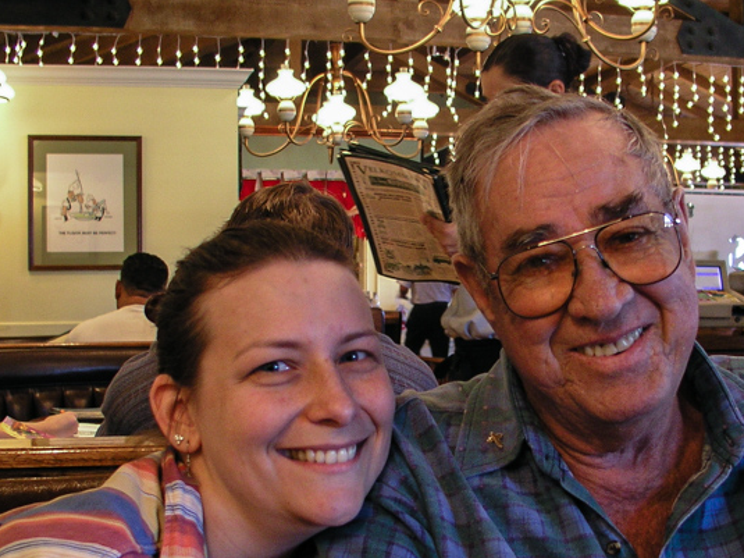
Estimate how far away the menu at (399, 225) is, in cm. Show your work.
Edges: (341, 151), (457, 282)
True span ≈ 36.3 cm
Apparent span = √((457 - 341)² + (282 - 151)²) = 175 px
Focal length ≈ 970 px
Depth = focal length × true span / apparent span = 970 × 36.3 / 175 = 201.2 cm
